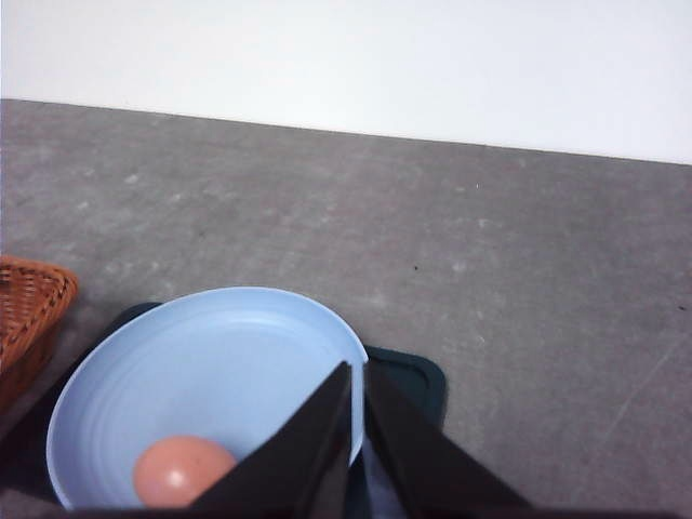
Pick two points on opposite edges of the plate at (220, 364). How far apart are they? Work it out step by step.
True size ≈ 19.8 cm
Edges: (49, 425), (366, 358)
Size in pixels = √((366 - 49)² + (425 - 358)²) = 324 px
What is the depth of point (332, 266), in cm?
46.6
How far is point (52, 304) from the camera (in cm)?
34.3
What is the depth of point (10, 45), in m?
0.78
